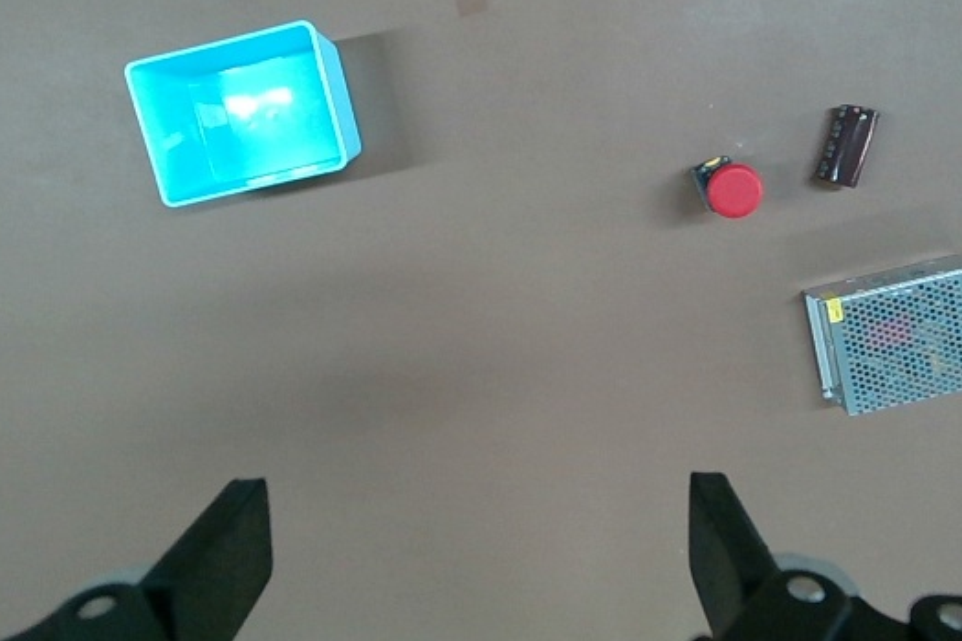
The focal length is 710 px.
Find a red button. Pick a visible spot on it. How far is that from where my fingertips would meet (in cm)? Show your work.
Where the fingertips would meet: pixel (483, 492), depth ≈ 16.4 cm
Red button: pixel (735, 184), depth ≈ 50.1 cm
Ahead = object depth - fingertip depth = 50.1 - 16.4 = 33.7 cm
Right of the fingertips ≈ 15.7 cm
Down from the fingertips ≈ -9.1 cm
Total distance = sqrt(ahead^2 + right^2 + down^2) = sqrt(33.7^2 + 15.7^2 + (-9.1)^2) = 38.3 cm
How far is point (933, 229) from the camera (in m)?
0.573
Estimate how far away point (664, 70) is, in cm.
56.3
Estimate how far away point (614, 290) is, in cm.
59.0
